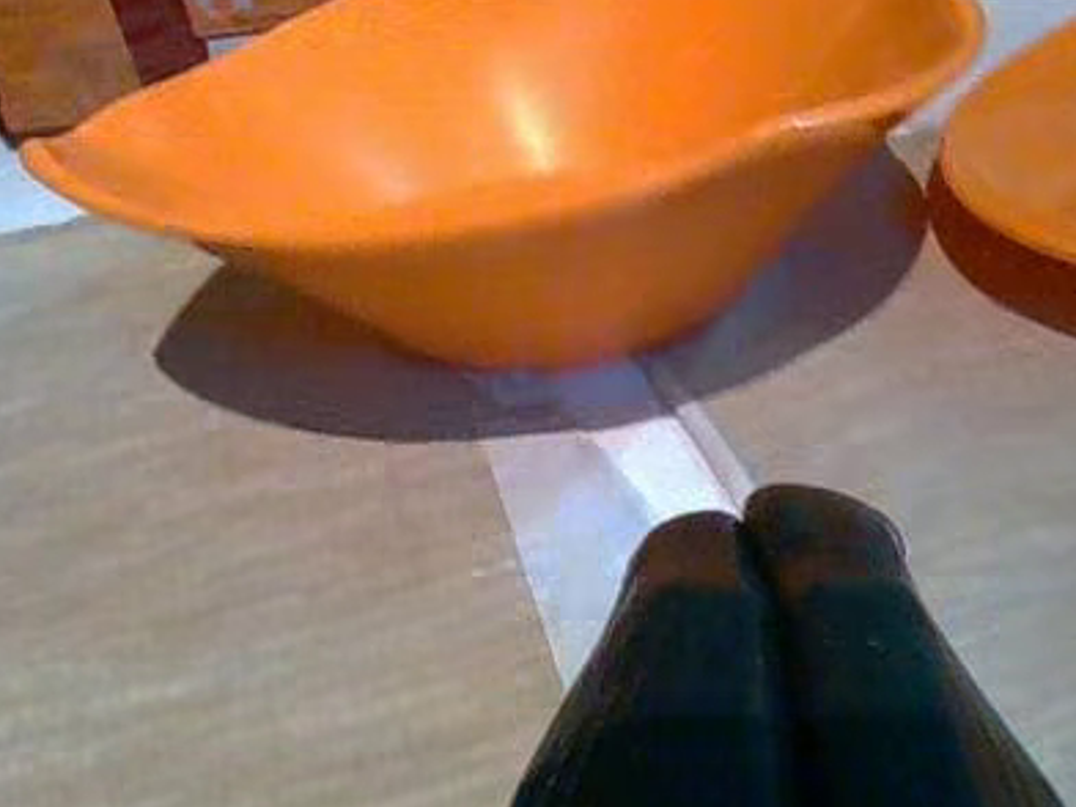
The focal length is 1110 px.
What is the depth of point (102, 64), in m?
0.434
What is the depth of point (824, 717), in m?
0.065
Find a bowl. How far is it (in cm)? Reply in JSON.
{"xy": [533, 163], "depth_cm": 29.2}
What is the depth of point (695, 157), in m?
0.156
